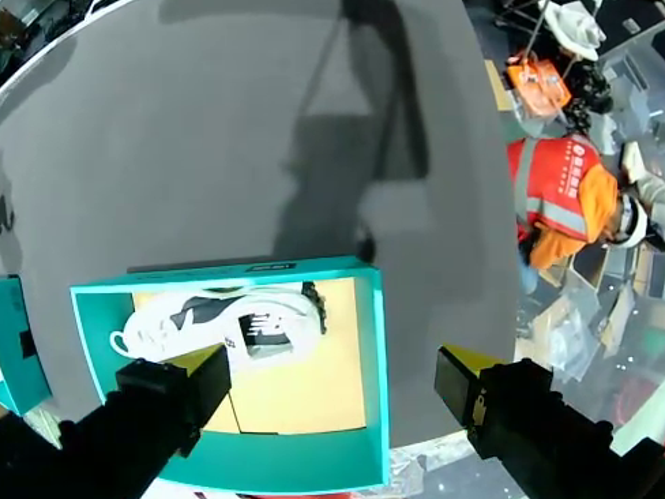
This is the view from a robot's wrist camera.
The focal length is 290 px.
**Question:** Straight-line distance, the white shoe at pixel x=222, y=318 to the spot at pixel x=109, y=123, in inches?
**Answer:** 16.5

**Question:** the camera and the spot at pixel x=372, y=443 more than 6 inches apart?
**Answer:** Yep

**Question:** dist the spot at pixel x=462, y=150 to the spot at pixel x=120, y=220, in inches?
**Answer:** 22.2

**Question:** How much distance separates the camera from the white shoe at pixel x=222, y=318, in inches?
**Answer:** 11.7

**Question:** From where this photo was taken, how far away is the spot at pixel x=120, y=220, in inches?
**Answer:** 15.0

